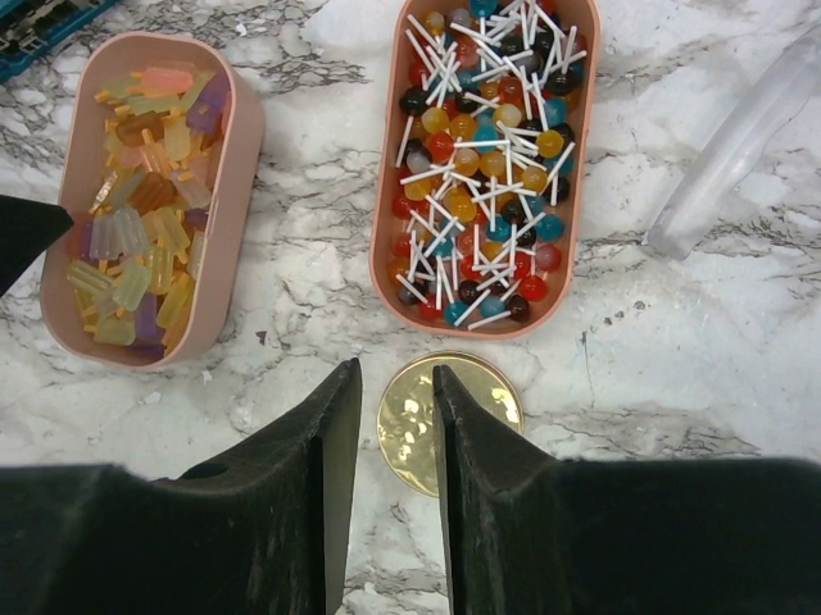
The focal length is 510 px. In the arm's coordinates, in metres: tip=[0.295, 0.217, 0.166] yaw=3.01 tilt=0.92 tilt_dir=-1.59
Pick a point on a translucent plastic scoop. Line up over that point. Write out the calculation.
Translucent plastic scoop: at (783, 90)
Spot straight below the gripper: (448, 355)
Gap right in the image: about 0.171 m
Gap up in the image: about 0.128 m
Image right, in the arm's axes = (cos(yaw), sin(yaw)) = (cos(3.01), sin(3.01)) = (-0.991, 0.131)
Image up, in the arm's axes = (-sin(yaw), cos(yaw)) = (-0.131, -0.991)
Move = gap right * image right + gap up * image up = 0.171 * (-0.991, 0.131) + 0.128 * (-0.131, -0.991) = (-0.186, -0.104) m
Goal = tip + move = (0.295, 0.217) + (-0.186, -0.104) = (0.109, 0.113) m
Distance to move = sqrt((-0.186)^2 + (-0.104)^2) = 0.213 m
Lined up before the move (within 0.02 m)? 0.213 >= 0.02, so no
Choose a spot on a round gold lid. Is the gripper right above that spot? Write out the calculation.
Round gold lid: at (406, 406)
Spot straight below the gripper: (448, 355)
Gap right in the image: about -0.024 m
Gap up in the image: about -0.028 m
Image right, in the arm's axes = (cos(yaw), sin(yaw)) = (cos(3.01), sin(3.01)) = (-0.991, 0.131)
Image up, in the arm's axes = (-sin(yaw), cos(yaw)) = (-0.131, -0.991)
Move = gap right * image right + gap up * image up = -0.024 * (-0.991, 0.131) + (-0.028) * (-0.131, -0.991) = (0.027, 0.025) m
Goal = tip + move = (0.295, 0.217) + (0.027, 0.025) = (0.322, 0.242) m
Distance to move = sqrt(0.027^2 + 0.025^2) = 0.037 m
Lined up (within 0.02 m)? 0.037 >= 0.02, so no
